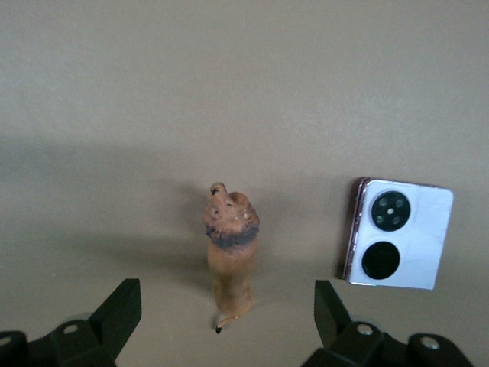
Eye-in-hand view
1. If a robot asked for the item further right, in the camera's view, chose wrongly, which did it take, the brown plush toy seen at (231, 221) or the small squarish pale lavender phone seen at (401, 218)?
The brown plush toy
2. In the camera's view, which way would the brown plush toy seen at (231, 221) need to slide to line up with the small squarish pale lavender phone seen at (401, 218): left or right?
Right
